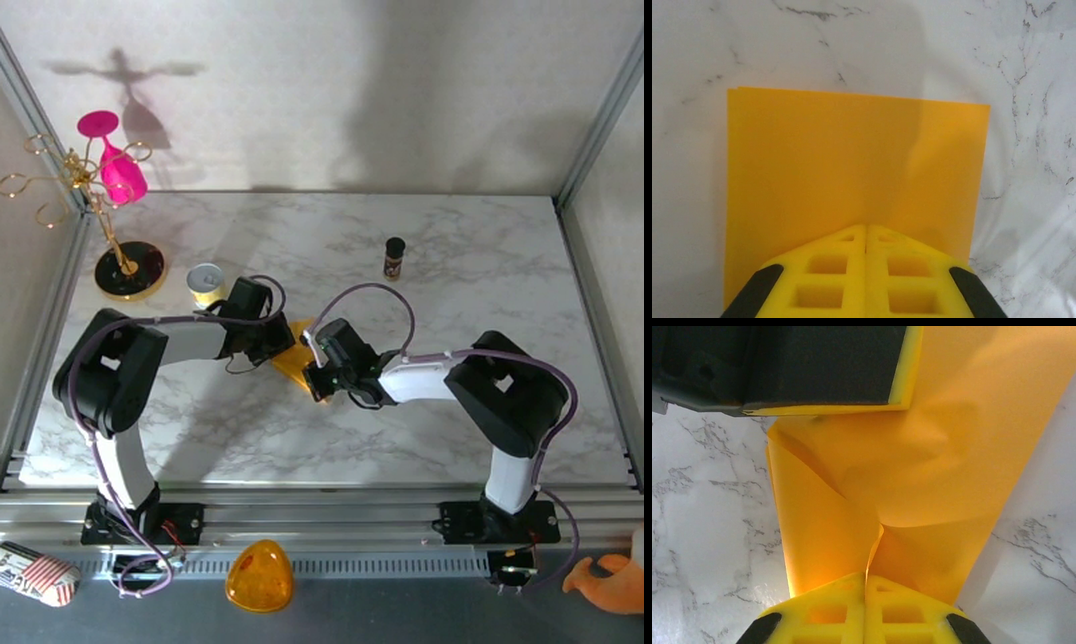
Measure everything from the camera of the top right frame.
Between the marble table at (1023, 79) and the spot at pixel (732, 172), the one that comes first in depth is the spot at pixel (732, 172).
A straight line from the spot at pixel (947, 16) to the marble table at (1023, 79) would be six centimetres long.
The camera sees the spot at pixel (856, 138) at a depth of eight centimetres.
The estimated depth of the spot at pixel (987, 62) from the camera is eleven centimetres.
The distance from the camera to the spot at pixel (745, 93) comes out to six centimetres.
